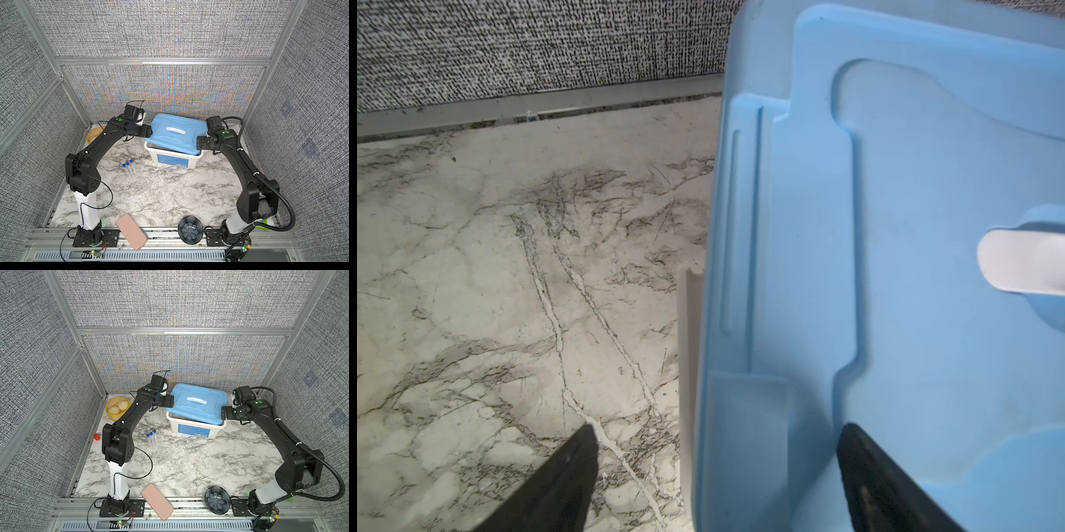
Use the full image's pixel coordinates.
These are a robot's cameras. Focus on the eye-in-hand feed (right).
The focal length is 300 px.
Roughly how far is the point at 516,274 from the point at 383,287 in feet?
0.326

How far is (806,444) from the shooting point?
0.094 metres

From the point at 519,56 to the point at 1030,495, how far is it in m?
0.433

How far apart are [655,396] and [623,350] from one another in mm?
47

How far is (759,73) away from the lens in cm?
11.3

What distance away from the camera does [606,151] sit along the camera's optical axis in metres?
0.295

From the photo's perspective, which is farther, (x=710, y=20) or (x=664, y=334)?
(x=710, y=20)

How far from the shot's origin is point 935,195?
121mm

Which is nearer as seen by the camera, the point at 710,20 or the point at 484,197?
the point at 484,197

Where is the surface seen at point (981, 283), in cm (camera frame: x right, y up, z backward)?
(10.8, -0.7, -11.6)

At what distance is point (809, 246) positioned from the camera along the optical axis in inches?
4.22

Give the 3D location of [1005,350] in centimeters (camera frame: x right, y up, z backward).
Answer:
(11.5, -3.1, -11.2)

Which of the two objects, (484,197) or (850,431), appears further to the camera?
(484,197)

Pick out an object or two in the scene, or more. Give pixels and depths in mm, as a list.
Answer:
- blue lid [923, 322]: 110 mm
- tabletop [486, 276]: 259 mm

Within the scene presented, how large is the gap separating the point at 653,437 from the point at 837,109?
0.258 meters

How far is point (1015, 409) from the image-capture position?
109 mm

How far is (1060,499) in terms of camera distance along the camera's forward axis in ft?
0.347

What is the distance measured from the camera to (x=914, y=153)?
124 millimetres
